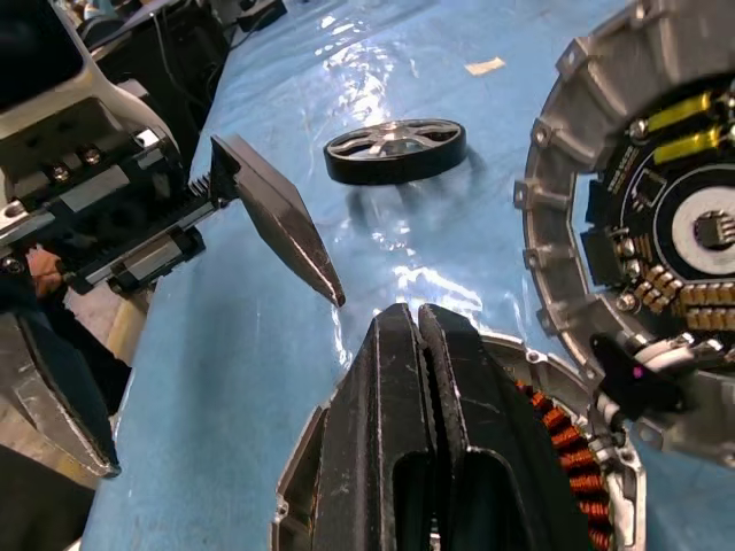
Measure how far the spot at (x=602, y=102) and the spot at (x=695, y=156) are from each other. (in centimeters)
2.0 centimeters
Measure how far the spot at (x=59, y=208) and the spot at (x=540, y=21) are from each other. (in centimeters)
38.5 centimeters
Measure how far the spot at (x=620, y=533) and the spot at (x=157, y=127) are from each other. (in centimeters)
17.3 centimeters
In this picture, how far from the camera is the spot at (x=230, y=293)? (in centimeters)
26.7 centimeters
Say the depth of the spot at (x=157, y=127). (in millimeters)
153 millimeters
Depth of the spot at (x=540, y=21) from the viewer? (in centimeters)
37.0 centimeters
